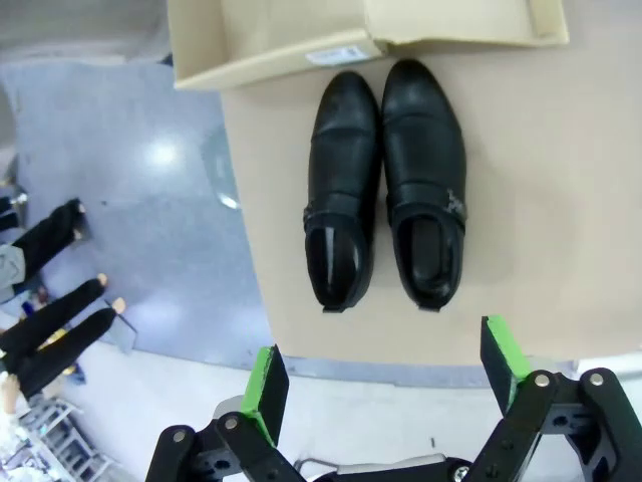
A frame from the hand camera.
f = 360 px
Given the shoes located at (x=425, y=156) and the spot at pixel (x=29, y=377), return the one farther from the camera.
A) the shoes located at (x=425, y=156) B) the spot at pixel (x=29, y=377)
B
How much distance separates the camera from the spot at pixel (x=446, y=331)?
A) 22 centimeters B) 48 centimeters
B
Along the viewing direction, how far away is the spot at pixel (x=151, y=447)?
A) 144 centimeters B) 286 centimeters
B
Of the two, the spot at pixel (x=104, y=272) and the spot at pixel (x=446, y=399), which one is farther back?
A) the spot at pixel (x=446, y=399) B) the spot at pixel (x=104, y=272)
B
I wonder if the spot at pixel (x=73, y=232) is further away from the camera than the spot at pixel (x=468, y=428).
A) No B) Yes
B
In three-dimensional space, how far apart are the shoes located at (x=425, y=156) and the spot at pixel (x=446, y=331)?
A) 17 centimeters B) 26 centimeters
B
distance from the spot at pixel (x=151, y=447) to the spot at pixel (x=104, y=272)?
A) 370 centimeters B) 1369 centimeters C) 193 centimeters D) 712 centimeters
C
